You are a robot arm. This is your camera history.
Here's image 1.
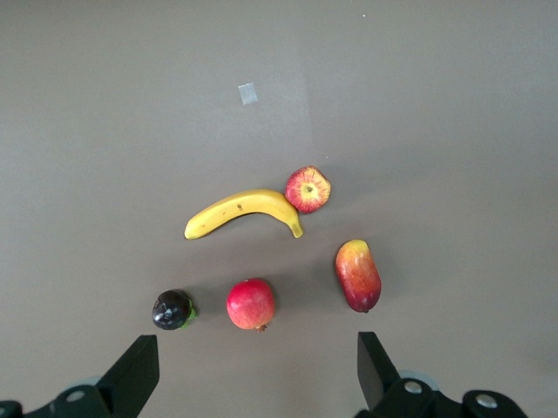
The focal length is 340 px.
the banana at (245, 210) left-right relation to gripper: left
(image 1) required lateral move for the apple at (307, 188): right
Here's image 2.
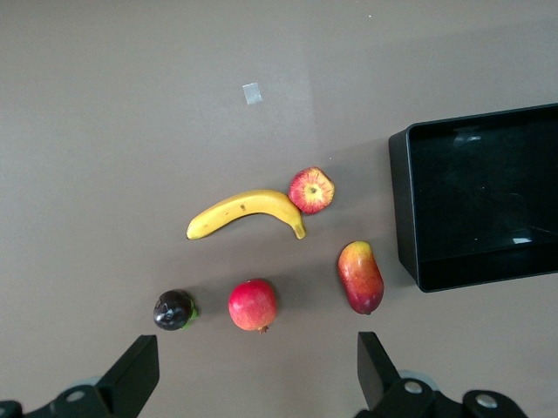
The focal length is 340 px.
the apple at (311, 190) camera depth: 49.6 cm
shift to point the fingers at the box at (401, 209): 19.6 cm right, 3.6 cm up
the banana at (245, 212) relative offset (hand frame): 4.7 cm left, 3.2 cm up, 36.4 cm forward
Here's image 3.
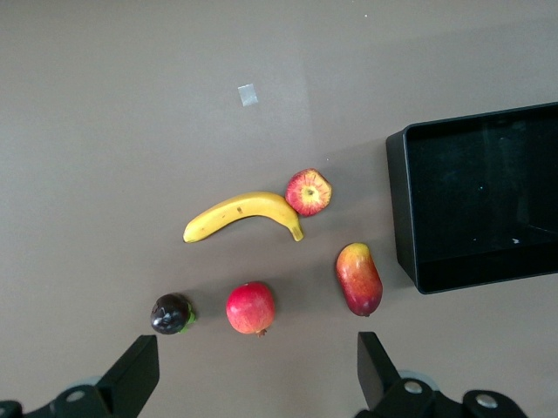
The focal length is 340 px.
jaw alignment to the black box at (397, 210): 19.3 cm right, 3.4 cm up
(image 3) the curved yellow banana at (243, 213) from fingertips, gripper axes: 4.9 cm left, 2.9 cm up, 35.8 cm forward
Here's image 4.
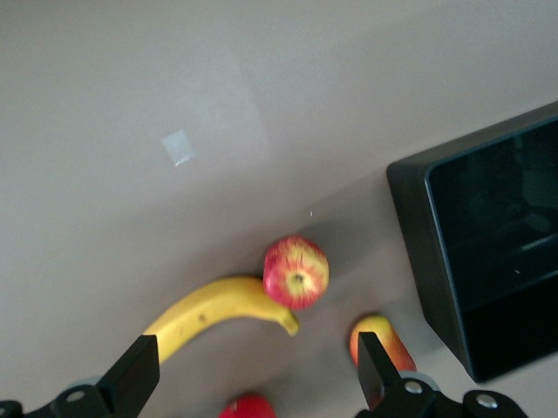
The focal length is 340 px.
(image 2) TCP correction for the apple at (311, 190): 5.4 cm right, 6.6 cm up
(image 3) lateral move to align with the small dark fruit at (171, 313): 16.2 cm left
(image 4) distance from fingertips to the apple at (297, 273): 17.1 cm
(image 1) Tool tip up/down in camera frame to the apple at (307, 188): up
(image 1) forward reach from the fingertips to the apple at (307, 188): 34.2 cm
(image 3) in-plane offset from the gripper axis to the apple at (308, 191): 4.9 cm right, 6.5 cm up
